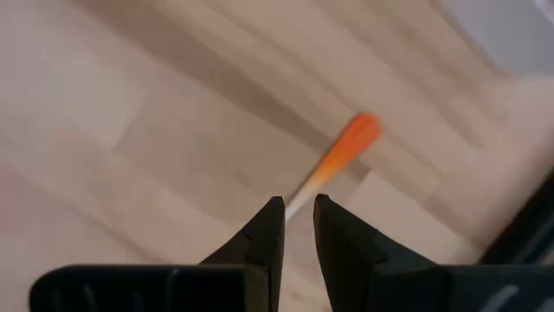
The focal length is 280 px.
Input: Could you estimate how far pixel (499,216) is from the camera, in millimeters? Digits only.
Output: 211
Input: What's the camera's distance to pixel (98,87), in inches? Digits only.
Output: 7.0
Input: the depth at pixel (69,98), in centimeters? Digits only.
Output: 17.7
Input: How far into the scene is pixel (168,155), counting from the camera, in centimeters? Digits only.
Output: 18.6
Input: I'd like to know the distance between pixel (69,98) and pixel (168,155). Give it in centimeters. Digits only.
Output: 7.1
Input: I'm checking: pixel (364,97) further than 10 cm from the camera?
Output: Yes.
